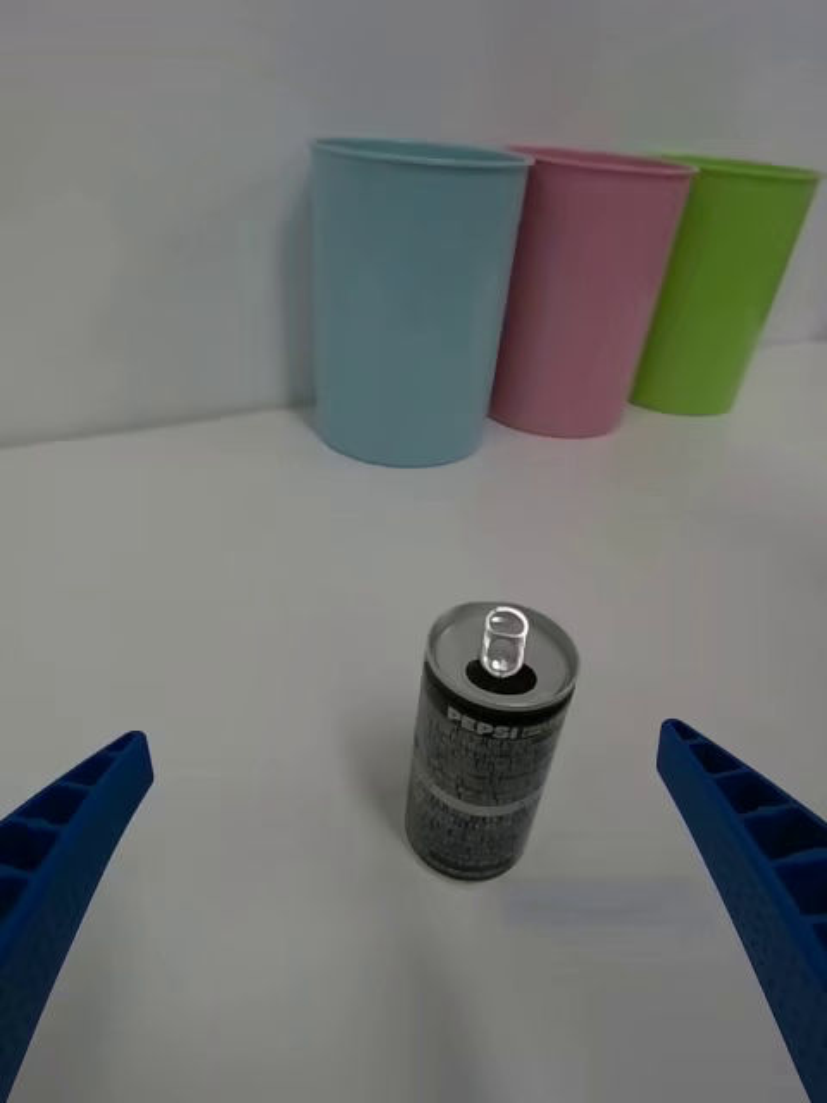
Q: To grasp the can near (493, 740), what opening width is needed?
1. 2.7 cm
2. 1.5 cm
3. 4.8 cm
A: 3.
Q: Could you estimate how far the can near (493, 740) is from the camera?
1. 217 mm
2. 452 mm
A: 1.
